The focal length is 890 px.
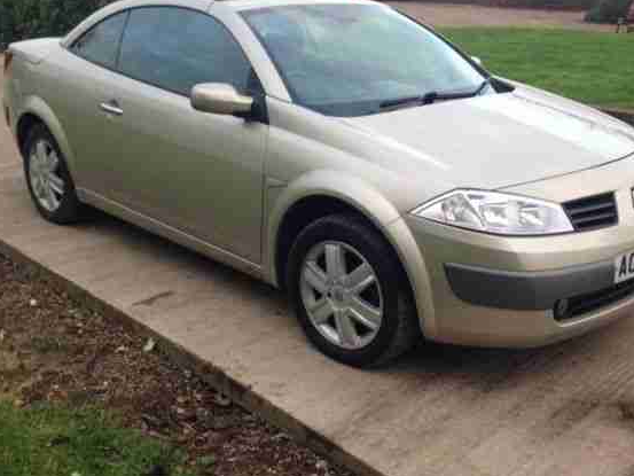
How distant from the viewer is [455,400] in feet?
12.0

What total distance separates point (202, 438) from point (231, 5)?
91.3 inches

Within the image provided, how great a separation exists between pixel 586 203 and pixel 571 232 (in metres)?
0.19

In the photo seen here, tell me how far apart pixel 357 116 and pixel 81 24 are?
8.47ft

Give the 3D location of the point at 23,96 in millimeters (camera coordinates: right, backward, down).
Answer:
(-1962, -5984, -942)

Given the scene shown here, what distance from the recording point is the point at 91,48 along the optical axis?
5.58 meters

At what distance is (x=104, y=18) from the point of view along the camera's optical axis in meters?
5.60

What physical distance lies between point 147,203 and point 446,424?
2307 mm

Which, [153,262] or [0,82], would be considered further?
[0,82]

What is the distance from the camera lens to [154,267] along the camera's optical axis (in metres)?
5.18

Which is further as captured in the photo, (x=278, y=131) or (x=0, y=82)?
(x=0, y=82)

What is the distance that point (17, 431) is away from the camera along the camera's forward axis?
3.56m

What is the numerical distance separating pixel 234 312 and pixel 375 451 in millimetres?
1465

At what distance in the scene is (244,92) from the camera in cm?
433

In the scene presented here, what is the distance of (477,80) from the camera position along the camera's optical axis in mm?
4841

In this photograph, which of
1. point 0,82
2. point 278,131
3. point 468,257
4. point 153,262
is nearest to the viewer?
point 468,257

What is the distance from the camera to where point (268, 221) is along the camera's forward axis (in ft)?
13.6

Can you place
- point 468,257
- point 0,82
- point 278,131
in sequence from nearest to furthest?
1. point 468,257
2. point 278,131
3. point 0,82

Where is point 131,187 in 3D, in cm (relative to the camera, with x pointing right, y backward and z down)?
(-106, -509, -29)

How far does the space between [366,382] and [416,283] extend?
0.52 meters

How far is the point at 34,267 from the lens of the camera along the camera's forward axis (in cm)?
527

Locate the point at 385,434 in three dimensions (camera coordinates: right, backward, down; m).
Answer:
(0.26, -3.40, 0.75)
